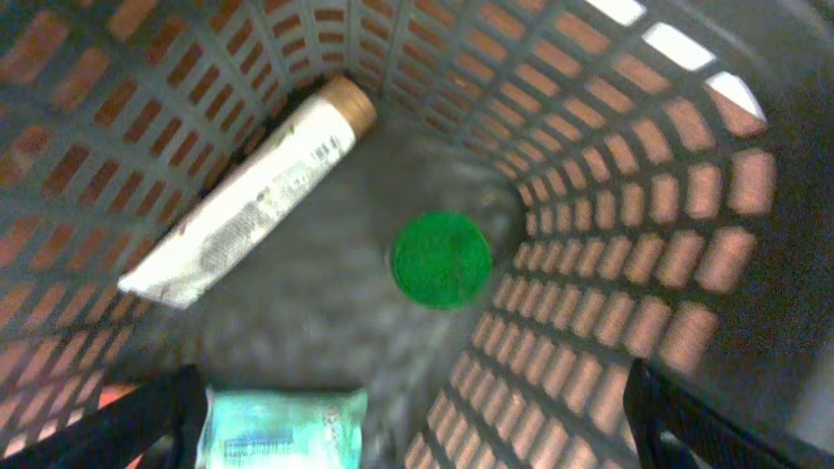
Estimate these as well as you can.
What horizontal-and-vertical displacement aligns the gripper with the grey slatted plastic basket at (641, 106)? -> 11.3 cm to the right and 3.8 cm up in the end effector's frame.
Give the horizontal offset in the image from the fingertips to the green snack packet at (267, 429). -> 11.3 cm to the left, more or less.
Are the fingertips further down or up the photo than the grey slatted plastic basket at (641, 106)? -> In the photo, the fingertips appear further down.
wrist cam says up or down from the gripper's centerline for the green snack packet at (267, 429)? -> Down, in its own frame.
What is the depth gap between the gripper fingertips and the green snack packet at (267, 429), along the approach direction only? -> Still 14.9 cm.
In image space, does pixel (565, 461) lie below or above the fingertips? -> Pixel (565, 461) appears below the fingertips in the shot.
